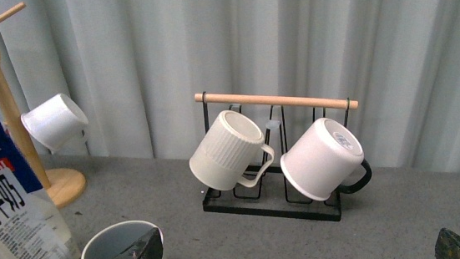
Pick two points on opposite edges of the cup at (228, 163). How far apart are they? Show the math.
Actual size ≈ 11.4 cm
Edges: (212, 187), (255, 124)
Size in pixels = √((255 - 212)² + (187 - 124)²) = 76 px
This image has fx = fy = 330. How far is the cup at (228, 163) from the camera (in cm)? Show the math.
Distance = focal length × actual size / size in pixels = 330 × 11.4 / 76 = 49.5 cm
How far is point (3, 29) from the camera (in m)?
0.560
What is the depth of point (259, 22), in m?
0.560
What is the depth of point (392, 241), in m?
0.492
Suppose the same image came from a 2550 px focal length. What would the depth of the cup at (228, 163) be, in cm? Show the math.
Distance = focal length × actual size / size in pixels = 2550 × 11.4 / 76 = 382.5 cm
